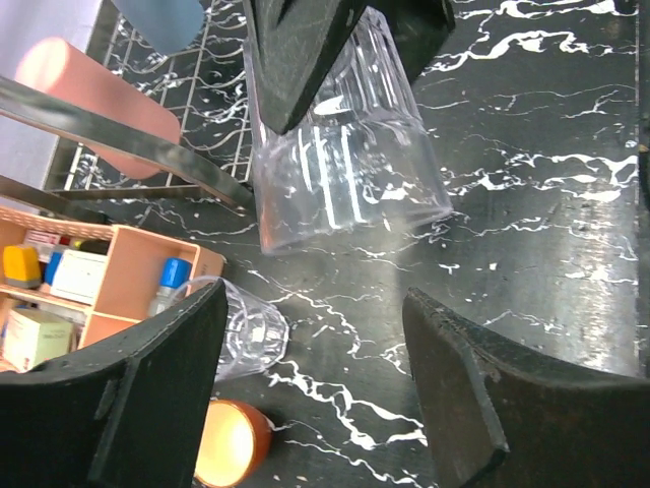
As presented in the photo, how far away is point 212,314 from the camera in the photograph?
0.445ft

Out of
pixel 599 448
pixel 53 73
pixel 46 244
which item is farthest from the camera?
pixel 46 244

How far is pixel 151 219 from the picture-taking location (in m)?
0.482

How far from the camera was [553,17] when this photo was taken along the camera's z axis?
36.2 centimetres

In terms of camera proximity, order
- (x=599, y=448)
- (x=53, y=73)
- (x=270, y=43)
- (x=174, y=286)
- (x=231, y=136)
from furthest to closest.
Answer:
(x=231, y=136) > (x=174, y=286) > (x=53, y=73) > (x=270, y=43) > (x=599, y=448)

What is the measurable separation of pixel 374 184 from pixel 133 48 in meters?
0.601

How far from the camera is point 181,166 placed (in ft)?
0.957

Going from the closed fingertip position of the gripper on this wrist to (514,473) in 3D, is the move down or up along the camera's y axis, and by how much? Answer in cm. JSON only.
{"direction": "down", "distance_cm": 2.1}

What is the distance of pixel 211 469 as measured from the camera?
0.309m

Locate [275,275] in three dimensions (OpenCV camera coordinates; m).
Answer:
(-0.041, 0.028, 0.397)

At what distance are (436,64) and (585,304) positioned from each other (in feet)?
0.849

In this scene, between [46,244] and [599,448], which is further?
[46,244]

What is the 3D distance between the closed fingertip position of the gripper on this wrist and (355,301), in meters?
0.216

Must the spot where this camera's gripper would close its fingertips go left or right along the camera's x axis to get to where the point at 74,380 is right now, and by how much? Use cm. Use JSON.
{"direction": "left", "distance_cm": 3.6}

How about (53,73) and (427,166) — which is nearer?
(427,166)

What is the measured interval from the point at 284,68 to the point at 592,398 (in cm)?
12.9

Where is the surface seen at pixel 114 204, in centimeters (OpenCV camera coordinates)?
(-26.4, -5.4, 51.4)

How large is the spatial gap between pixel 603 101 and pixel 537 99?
0.049 meters

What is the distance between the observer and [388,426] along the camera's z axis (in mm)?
322

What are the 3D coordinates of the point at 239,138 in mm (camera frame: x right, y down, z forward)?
(-91, -126, 464)

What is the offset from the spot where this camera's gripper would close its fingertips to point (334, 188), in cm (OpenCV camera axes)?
(0.8, -4.0, -0.6)

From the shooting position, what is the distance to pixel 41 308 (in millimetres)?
477

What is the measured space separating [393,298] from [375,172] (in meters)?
0.221

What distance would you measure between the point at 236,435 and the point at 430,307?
0.819 feet

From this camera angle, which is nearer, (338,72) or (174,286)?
(338,72)

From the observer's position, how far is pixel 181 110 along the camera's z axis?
1.685ft

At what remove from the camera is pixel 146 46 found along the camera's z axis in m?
0.578
